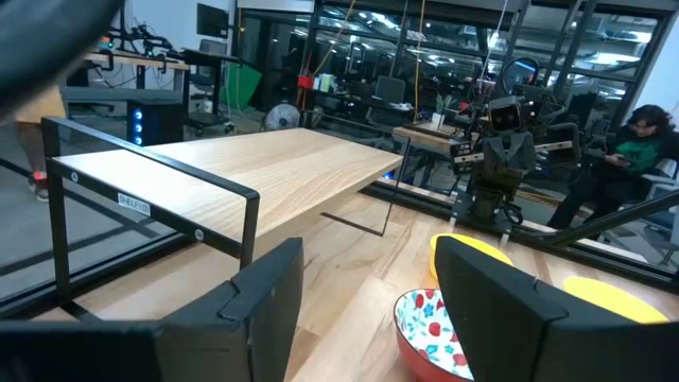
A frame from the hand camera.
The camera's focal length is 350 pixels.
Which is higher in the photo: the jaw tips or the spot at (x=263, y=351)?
the jaw tips

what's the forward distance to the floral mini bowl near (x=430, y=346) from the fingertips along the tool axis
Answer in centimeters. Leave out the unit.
18.5

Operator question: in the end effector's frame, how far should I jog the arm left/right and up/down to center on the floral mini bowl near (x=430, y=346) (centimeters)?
right: 8.2 and down: 21.6

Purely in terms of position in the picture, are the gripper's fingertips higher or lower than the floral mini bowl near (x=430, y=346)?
higher

